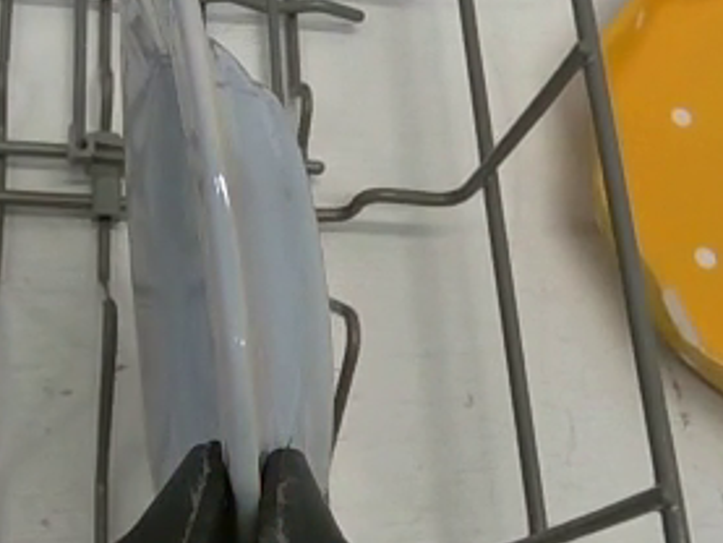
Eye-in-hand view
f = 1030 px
Input: Given pixel (228, 486) and pixel (632, 40), return the one farther from the camera.
Output: pixel (632, 40)
Input: I need the actual distance from pixel (651, 264) to pixel (585, 395), not the on-screen one.
Output: 4.2 cm
Input: What distance separates pixel (651, 264) from the camera?
Output: 30.2 cm
Input: Distance of pixel (585, 395) from the lens?
Output: 30.5 cm
Input: Depth estimate for pixel (536, 387), please.
Output: 30.2 cm
